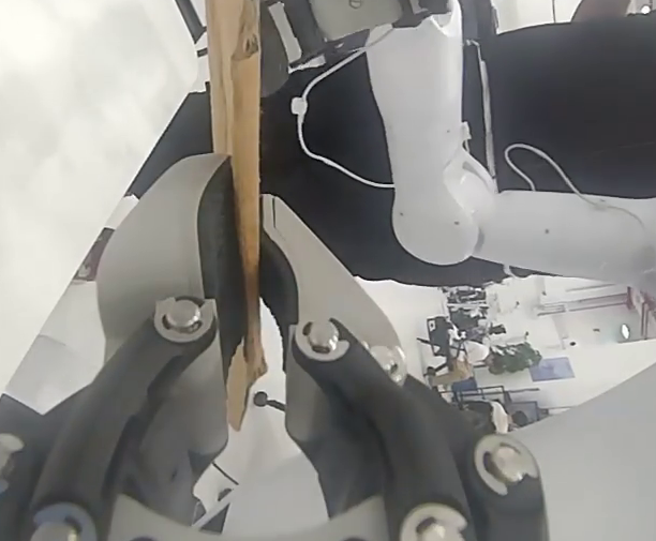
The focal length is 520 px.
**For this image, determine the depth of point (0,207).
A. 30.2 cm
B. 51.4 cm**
A.

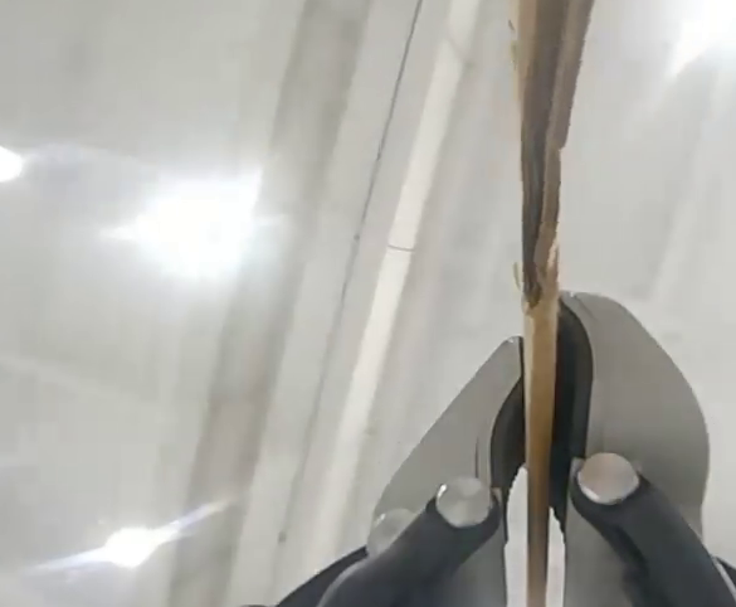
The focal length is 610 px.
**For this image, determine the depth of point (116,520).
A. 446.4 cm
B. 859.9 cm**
A.

